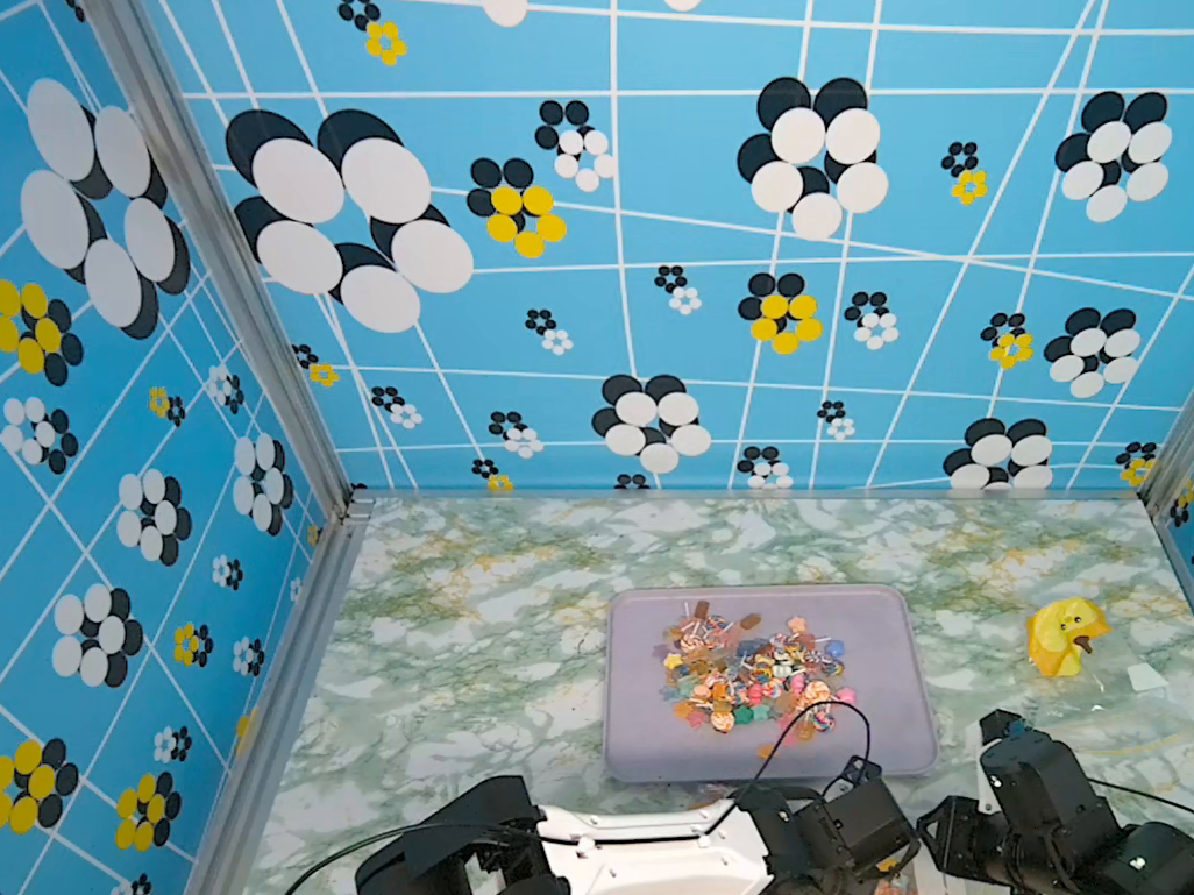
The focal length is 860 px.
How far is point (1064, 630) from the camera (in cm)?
101.1
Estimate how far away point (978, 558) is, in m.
1.159
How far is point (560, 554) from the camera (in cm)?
116.7
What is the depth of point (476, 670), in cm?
104.7
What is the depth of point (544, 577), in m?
1.139
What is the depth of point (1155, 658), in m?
1.054
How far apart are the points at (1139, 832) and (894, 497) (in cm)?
68.2
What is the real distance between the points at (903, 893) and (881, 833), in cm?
24.0
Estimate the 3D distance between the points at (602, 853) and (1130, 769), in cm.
71.0
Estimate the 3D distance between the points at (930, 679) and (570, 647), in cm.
44.2
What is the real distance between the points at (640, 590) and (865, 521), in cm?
33.4
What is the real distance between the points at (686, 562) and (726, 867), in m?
0.631
